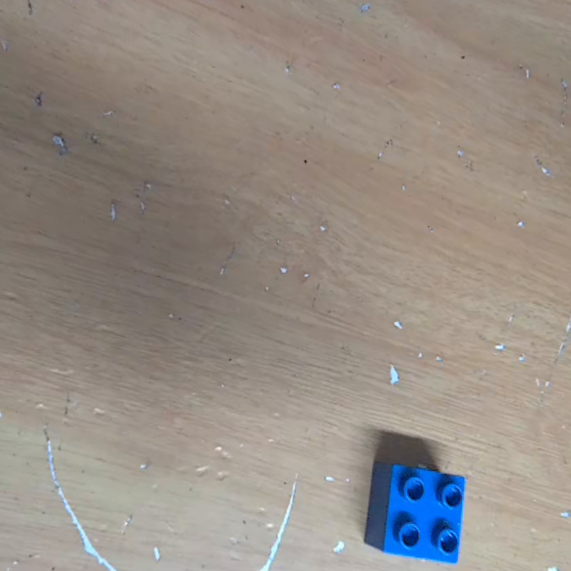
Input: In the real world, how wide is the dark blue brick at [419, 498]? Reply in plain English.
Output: The dark blue brick at [419, 498]: about 1.4 in.
